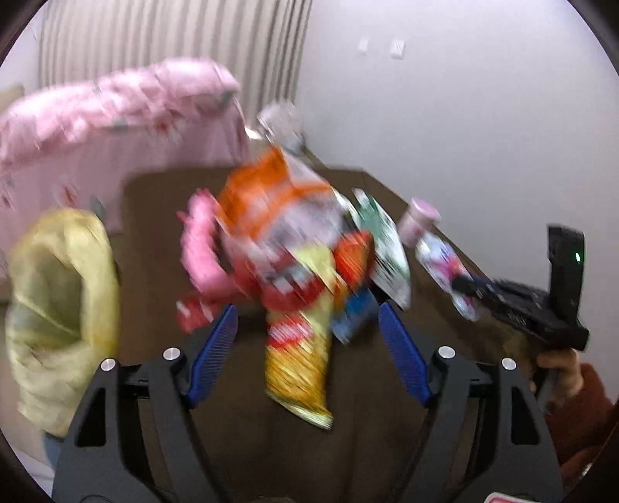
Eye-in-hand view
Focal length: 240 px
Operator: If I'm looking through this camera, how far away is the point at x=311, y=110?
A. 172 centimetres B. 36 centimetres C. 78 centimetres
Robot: A
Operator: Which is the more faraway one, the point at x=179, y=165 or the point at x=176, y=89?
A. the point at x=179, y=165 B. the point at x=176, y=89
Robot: A
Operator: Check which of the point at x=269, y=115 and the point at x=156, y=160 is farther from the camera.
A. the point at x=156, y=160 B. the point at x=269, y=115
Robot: B
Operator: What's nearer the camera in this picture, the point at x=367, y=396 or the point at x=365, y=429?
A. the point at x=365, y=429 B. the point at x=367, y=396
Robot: A
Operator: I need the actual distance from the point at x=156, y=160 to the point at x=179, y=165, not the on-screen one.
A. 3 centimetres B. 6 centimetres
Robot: B
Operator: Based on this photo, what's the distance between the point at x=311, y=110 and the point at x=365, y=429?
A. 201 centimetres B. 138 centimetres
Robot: A
